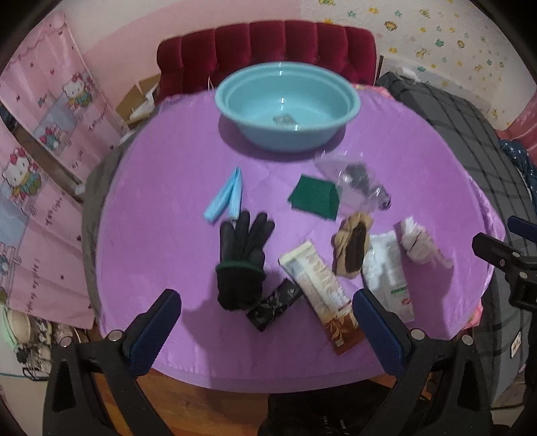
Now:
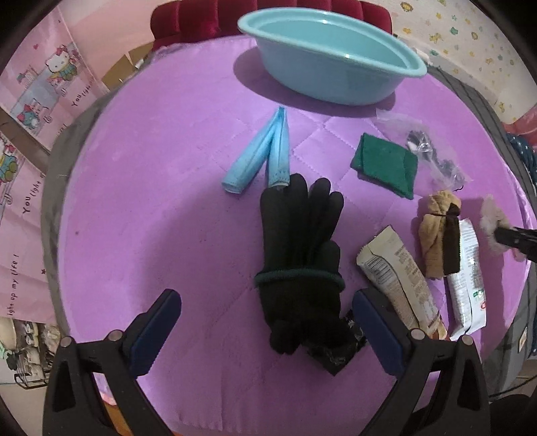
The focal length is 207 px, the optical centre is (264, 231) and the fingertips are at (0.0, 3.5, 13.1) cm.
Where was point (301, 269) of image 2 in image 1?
[236, 263]
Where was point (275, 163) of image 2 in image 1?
[232, 205]
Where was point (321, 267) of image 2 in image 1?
[248, 263]
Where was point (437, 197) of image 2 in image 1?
[350, 217]
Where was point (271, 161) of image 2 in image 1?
[230, 203]
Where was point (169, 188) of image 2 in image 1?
[171, 217]
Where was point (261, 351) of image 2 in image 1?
[220, 317]
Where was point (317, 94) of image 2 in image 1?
[271, 148]
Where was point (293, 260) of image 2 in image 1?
[234, 259]
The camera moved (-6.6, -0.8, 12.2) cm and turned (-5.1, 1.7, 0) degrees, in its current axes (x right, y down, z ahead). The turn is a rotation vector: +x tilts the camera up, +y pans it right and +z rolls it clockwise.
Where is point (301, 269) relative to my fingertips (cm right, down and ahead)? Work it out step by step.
In image 1: (236, 263)
Lens distortion: small
Corrected for the turn = (236, 263) rotated by (5.1, -1.7, 0) degrees = (230, 244)
Disparity in x = 230 − 301 = -71 px
Pixels from centre = 230 − 264 = -34 px
Depth = (focal length × move right − pixels from centre × move ahead) / disparity = (207 × (-6.6) − (-34) × 12.2) / (-71) = (-1366.2 − (-414.8)) / (-71) = -951.4 / (-71) = 13.4 cm
Right of the camera = (x − centre x) × depth / focal length = (301 − 264) × 13.4 / 207 = 2.4 cm
Down from the camera = (y − centre y) × depth / focal length = (269 − 231) × 13.4 / 207 = 2.5 cm
From the fingertips = (right, down, depth) − fingertips = (2.4, 2.5, 13.4) − (0.0, 3.5, 13.1) = (2.4, -1.0, 0.3) cm
Would closing now pinch that exact spot? maybe
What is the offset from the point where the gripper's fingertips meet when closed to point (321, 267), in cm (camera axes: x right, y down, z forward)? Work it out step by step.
In image 1: (248, 263)
Lens distortion: small
Corrected for the turn = (248, 263) rotated by (5.1, -1.7, 0) degrees = (242, 244)
Disparity in x = 242 − 321 = -79 px
Pixels from centre = 242 − 264 = -22 px
Depth = (focal length × move right − pixels from centre × move ahead) / disparity = (207 × (-6.6) − (-22) × 12.2) / (-79) = (-1366.2 − (-268.4)) / (-79) = -1097.8 / (-79) = 13.9 cm
Right of the camera = (x − centre x) × depth / focal length = (321 − 264) × 13.9 / 207 = 3.8 cm
Down from the camera = (y − centre y) × depth / focal length = (267 − 231) × 13.9 / 207 = 2.4 cm
From the fingertips = (right, down, depth) − fingertips = (3.8, 2.4, 13.9) − (0.0, 3.5, 13.1) = (3.8, -1.1, 0.8) cm
Would closing now pinch that exact spot? maybe
